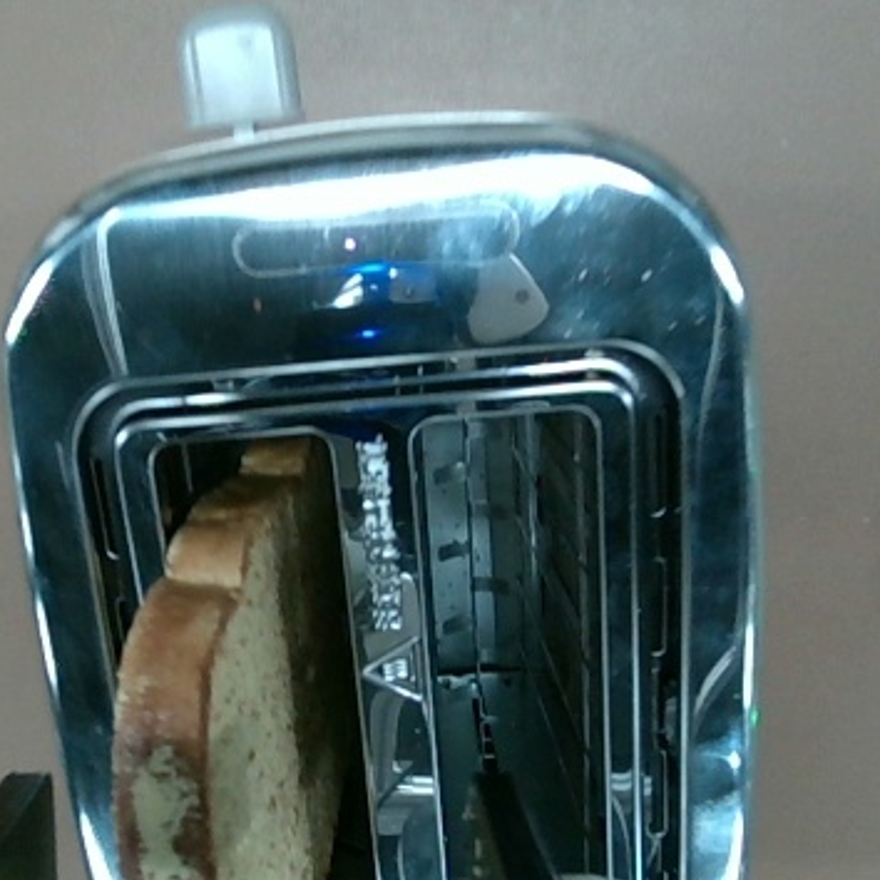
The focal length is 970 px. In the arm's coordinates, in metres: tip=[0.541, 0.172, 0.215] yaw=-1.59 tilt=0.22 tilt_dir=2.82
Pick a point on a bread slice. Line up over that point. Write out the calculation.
Bread slice: pixel (232, 704)
Spot straight below the gripper: (281, 705)
Gap right in the image ≈ -0.007 m
Gap up in the image ≈ 0.012 m
Image right, in the arm's axes = (cos(yaw), sin(yaw)) = (cos(-1.59), sin(-1.59)) = (-0.019, -1.000)
Image up, in the arm's axes = (-sin(yaw), cos(yaw)) = (1.000, -0.019)
Move = gap right × image right + gap up × image up = -0.007 × (-0.019, -1.000) + 0.012 × (1.000, -0.019) = (0.012, 0.007) m
New position = tip + move = (0.541, 0.172) + (0.012, 0.007) = (0.553, 0.179) m
Distance to move = √(0.012² + 0.007²) = 0.014 m
Lined up before the move (within 0.02 m)? 0.014 < 0.02, so yes
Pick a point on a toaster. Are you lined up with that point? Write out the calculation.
Toaster: pixel (493, 302)
Spot straight below the gripper: (281, 705)
Gap right in the image ≈ 0.040 m
Gap up in the image ≈ 0.081 m
Image right, in the arm's axes = (cos(yaw), sin(yaw)) = (cos(-1.59), sin(-1.59)) = (-0.019, -1.000)
Image up, in the arm's axes = (-sin(yaw), cos(yaw)) = (1.000, -0.019)
Move = gap right × image right + gap up × image up = 0.040 × (-0.019, -1.000) + 0.081 × (1.000, -0.019) = (0.080, -0.042) m
New position = tip + move = (0.541, 0.172) + (0.080, -0.042) = (0.621, 0.130) m
Distance to move = √(0.080² + (-0.042)²) = 0.090 m
Lined up (within 0.02 m)? 0.090 ≥ 0.02, so no
